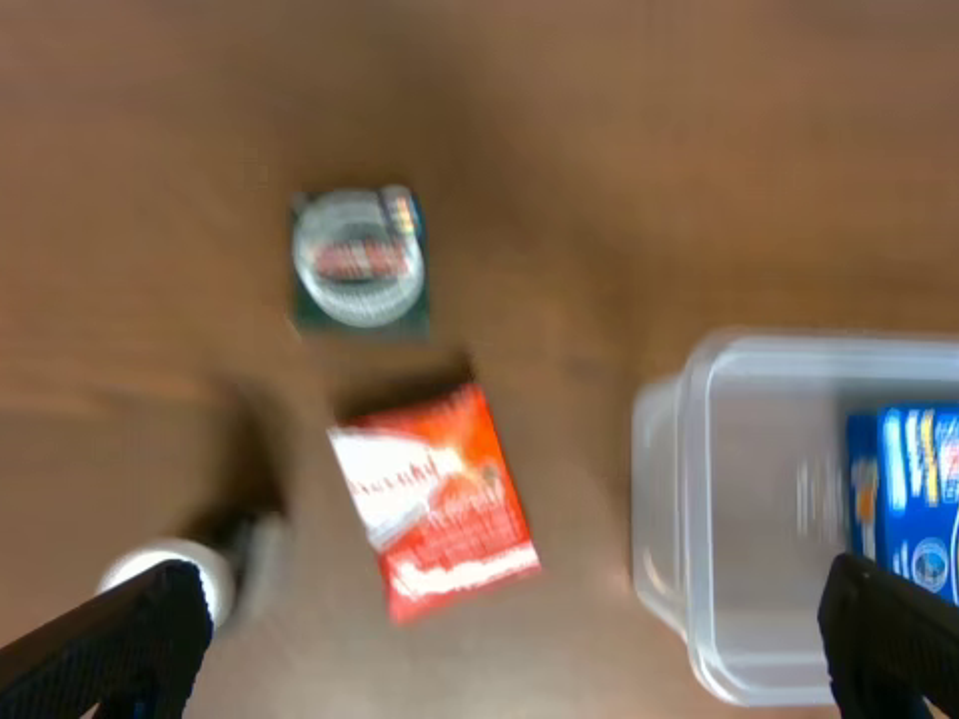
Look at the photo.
Estimate depth: the container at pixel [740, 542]. (Unit: centimeters) A rough figure will do. Reply in plain English. -> From where the picture was taken, the container is about 33 centimetres away.
What's the spacing between the jaw tips and the red packet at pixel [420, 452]? (Unit: centimeters) A rough figure will do. Reply in plain English. -> Distance from the claw tips to the red packet is estimated at 19 centimetres.
For alignment with the container, would you move the gripper left or right? Reply in plain English. -> Measured against the claw, the container lies right.
